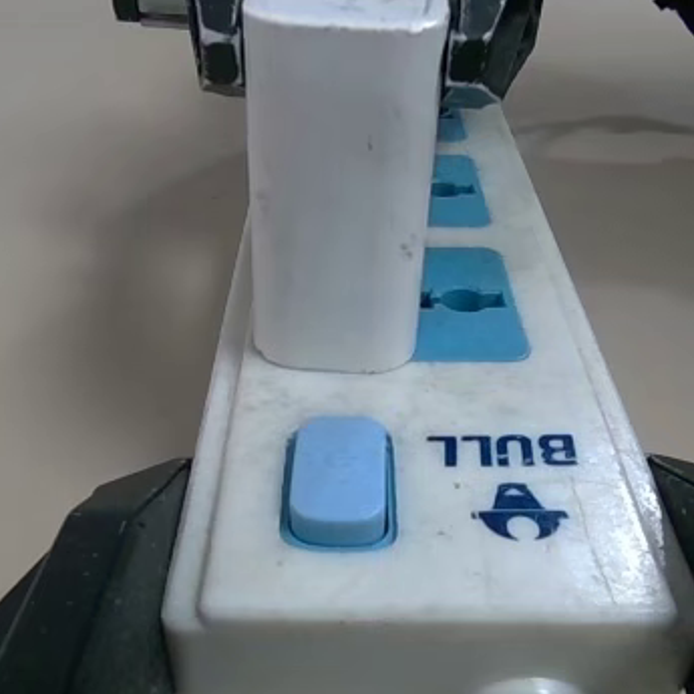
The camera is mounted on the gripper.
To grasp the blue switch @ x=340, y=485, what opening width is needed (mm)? 12 mm
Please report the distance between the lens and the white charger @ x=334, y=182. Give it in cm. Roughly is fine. 9 cm
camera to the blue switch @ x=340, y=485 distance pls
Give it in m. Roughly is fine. 0.09 m
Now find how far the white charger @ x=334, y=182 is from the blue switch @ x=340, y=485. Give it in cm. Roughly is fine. 4 cm
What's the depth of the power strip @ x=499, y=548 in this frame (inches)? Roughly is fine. 3 in
